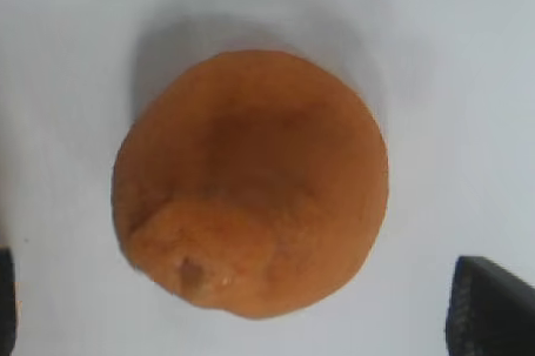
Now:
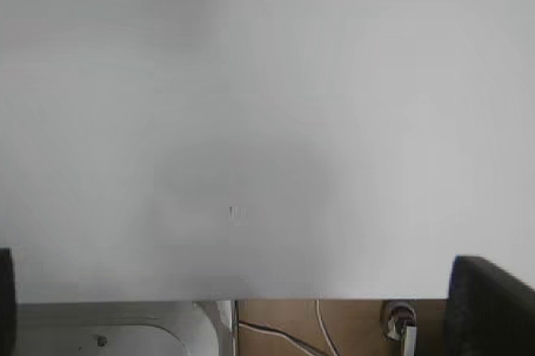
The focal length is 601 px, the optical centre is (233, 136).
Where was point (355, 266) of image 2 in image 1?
out of view
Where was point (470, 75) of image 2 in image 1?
out of view
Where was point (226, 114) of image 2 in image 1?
out of view
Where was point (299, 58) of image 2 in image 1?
out of view
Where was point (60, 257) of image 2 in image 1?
out of view
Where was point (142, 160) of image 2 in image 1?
out of view
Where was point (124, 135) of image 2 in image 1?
out of view
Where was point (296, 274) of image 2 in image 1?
out of view
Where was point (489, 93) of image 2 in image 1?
out of view
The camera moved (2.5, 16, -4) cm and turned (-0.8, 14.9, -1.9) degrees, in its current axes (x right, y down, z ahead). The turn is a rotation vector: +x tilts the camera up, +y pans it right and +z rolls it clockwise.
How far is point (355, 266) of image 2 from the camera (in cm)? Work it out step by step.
Same point in image 1: out of view, so can't triangulate
Estimated depth ≈ 30.7 cm
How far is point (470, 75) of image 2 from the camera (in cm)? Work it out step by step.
Same point in image 1: out of view, so can't triangulate
Estimated depth ≈ 28.1 cm
